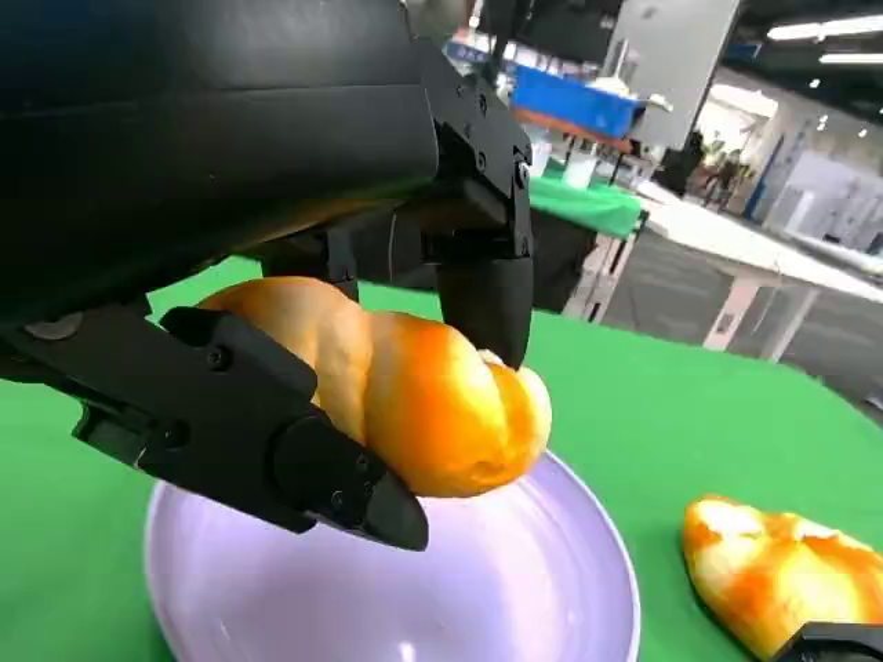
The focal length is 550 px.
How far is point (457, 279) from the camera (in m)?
0.150
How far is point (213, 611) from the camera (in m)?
0.186
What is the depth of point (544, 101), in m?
1.045
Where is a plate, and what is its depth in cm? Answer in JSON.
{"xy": [522, 578], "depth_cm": 24.0}
